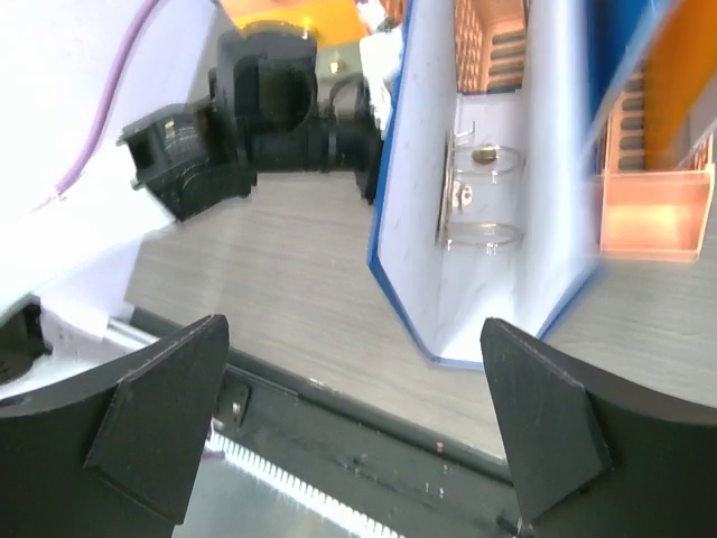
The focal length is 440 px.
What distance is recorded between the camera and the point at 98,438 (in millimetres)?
75

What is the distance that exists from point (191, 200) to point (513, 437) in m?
0.30

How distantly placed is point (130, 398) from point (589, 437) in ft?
0.28

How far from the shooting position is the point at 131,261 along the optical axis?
0.90 meters

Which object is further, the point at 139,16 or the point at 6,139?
the point at 139,16

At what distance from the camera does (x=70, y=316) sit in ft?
2.70

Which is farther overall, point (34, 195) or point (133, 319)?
point (133, 319)

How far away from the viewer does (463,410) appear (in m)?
0.52

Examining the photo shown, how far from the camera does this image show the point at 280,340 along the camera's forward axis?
0.67 m

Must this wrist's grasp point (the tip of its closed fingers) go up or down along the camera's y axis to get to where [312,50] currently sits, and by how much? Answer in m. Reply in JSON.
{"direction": "up", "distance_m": 0.172}

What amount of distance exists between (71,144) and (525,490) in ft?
2.95

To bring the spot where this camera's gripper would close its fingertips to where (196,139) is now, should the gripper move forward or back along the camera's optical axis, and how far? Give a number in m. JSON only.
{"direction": "forward", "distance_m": 0.182}

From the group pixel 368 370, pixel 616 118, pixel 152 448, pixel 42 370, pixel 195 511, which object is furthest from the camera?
pixel 195 511

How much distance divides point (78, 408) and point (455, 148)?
54.6 centimetres

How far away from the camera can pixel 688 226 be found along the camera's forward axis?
17.19 inches

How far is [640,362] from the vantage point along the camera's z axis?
44.5cm

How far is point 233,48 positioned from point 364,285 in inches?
14.85

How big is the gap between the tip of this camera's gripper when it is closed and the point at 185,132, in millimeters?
254

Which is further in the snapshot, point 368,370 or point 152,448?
point 368,370

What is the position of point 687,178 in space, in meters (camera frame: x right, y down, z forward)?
(0.296, -0.081, 0.393)

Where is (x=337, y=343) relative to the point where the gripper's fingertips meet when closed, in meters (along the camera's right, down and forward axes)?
(-0.029, 0.088, 0.473)

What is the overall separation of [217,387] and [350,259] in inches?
19.82

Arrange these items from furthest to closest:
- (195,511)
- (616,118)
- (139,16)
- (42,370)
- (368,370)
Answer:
(139,16), (195,511), (368,370), (616,118), (42,370)

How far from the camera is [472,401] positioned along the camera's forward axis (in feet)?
1.71

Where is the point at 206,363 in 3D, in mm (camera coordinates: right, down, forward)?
(-45, 28, 127)

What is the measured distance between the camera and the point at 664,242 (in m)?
0.45

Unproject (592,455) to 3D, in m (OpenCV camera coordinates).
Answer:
(0.041, 0.033, 0.076)
